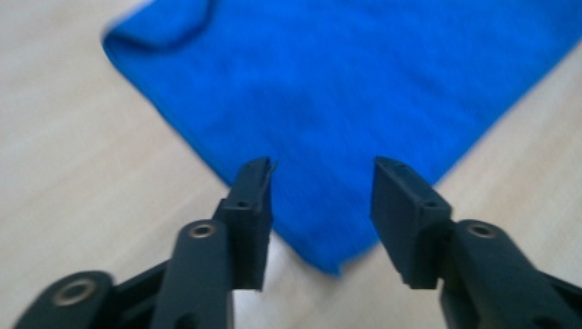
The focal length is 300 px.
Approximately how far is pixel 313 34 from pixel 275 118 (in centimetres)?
8.3

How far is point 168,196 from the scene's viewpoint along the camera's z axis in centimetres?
16.2

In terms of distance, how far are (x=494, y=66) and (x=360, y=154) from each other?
12.1cm

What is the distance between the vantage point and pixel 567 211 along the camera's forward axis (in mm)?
150

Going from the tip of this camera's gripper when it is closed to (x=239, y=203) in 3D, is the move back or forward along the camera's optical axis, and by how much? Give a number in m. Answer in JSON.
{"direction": "back", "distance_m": 0.038}

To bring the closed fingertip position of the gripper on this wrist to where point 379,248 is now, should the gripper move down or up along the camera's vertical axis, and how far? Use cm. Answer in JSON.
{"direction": "down", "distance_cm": 3.3}

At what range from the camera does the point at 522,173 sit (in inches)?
6.34

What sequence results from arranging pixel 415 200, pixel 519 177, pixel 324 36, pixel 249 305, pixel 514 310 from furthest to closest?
pixel 324 36
pixel 519 177
pixel 249 305
pixel 415 200
pixel 514 310

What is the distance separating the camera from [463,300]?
63 mm

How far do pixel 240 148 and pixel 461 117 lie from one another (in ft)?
0.442

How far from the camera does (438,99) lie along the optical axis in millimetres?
188

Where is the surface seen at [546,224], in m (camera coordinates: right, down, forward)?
(0.127, 0.030, 0.147)

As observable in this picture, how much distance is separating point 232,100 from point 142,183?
0.242 ft

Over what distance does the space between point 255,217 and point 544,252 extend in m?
0.148

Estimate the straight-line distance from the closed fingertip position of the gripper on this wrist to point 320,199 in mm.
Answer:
44

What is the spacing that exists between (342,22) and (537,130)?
0.491 ft

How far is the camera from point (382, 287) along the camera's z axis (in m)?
0.135

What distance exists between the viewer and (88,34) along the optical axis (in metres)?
0.235

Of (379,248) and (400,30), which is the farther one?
(400,30)

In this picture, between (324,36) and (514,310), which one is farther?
(324,36)

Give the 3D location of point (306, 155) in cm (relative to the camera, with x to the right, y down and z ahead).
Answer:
(0.9, -0.5, 17.0)

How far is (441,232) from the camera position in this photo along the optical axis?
0.072 meters

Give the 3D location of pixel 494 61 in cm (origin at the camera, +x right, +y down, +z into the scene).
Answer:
(14.0, -7.2, 20.4)

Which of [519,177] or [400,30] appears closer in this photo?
[519,177]

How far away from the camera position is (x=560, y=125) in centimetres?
17.6

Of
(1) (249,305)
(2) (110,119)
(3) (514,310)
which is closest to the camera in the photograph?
(3) (514,310)

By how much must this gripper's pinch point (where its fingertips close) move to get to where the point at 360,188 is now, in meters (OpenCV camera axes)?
(0.027, 0.005, 0.045)
